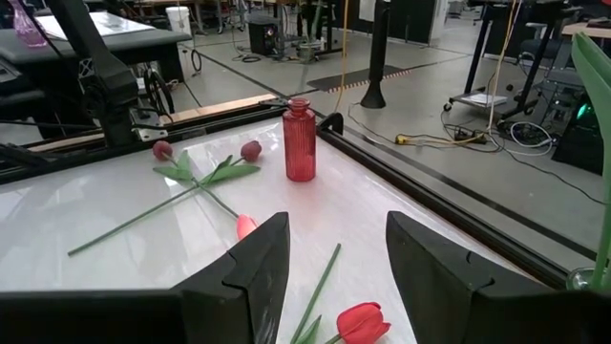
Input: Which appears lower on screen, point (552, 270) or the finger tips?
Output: point (552, 270)
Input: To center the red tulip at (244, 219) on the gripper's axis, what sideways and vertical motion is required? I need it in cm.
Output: 9.2 cm left, 13.3 cm down
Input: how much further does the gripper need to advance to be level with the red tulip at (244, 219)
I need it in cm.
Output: 24.6 cm
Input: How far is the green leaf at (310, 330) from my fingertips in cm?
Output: 23.4 cm
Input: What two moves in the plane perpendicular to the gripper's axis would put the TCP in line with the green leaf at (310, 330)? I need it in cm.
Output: 1.0 cm left, 19.3 cm down
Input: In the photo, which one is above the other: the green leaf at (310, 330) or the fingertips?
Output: the fingertips
